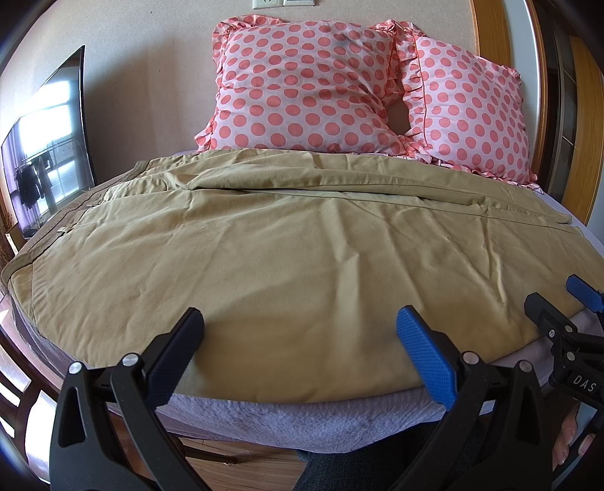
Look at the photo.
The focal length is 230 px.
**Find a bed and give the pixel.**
(x=302, y=415)

